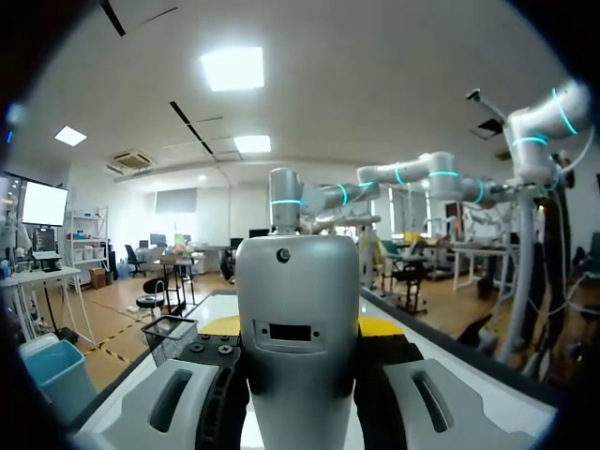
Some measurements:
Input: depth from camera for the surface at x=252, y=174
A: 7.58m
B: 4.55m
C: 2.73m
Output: B: 4.55m
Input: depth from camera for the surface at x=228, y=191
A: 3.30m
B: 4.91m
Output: B: 4.91m
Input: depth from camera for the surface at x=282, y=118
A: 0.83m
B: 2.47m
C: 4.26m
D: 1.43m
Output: B: 2.47m
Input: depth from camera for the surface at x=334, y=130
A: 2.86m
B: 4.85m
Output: A: 2.86m
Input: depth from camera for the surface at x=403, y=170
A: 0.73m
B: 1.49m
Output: A: 0.73m
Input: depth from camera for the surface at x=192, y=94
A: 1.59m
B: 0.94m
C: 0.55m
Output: A: 1.59m
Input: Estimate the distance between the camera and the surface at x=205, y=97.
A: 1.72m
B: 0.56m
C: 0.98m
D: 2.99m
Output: A: 1.72m
